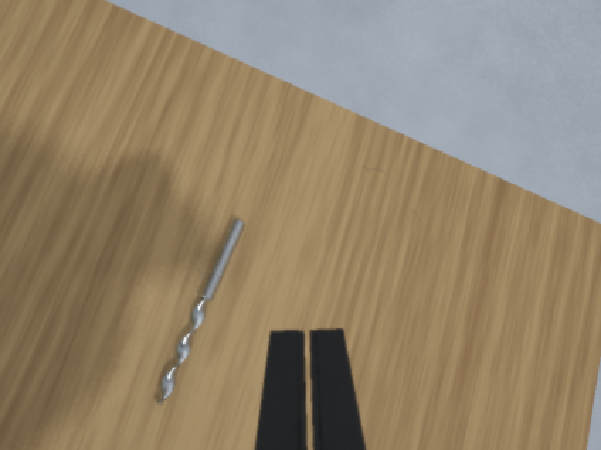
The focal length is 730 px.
1. I need the actual distance from the spot at x=383, y=53 to the spot at x=20, y=128, not the on-screen one.
about 5.4 inches
2. How far is the spot at x=369, y=401 located from the spot at x=67, y=112?
about 5.5 inches
3. What depth would a depth sensor at the camera report for the spot at x=391, y=198?
about 10.7 inches
4. Which one is more distant from the lens: the spot at x=20, y=128 or the spot at x=313, y=2?
the spot at x=313, y=2
5. Compute the norm of the vector from the spot at x=391, y=198 to the spot at x=206, y=0.
about 3.9 inches
6. Work out how far the spot at x=383, y=53 is from the camera's viewpoint.
about 11.3 inches
